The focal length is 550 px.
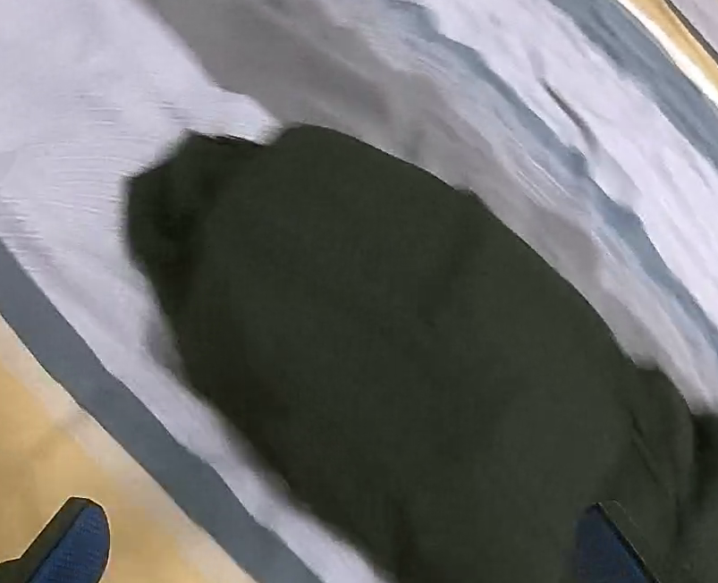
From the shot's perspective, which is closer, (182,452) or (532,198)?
(182,452)

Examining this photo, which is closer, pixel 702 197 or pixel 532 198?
pixel 532 198

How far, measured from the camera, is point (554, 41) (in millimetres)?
580

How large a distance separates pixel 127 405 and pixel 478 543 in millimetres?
164

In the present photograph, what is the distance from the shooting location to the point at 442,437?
0.228 metres

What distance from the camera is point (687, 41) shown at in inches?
35.56

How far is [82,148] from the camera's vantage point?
257 millimetres

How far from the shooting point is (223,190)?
0.236 metres

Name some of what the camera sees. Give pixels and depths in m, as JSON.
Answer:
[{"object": "jacket", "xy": [421, 359], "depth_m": 0.236}]

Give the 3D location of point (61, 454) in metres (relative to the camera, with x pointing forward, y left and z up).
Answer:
(0.200, 0.125, -0.066)

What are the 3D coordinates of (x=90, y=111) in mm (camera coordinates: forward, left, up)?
(267, 145, 102)

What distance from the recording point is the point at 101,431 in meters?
0.211

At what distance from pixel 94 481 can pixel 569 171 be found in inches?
16.75

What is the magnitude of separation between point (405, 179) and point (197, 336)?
0.129 meters

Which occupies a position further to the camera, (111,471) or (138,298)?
(138,298)

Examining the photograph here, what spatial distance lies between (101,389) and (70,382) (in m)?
0.015

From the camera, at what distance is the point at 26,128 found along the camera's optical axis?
9.70 inches

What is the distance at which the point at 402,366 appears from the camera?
23.2 centimetres
